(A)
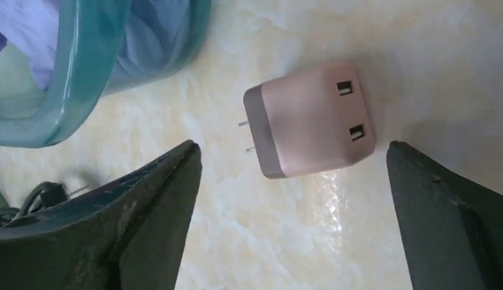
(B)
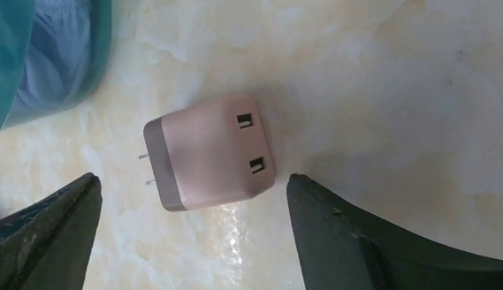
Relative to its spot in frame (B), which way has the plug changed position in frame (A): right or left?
right
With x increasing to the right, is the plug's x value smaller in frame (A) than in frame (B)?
no
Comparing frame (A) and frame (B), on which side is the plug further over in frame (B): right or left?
left
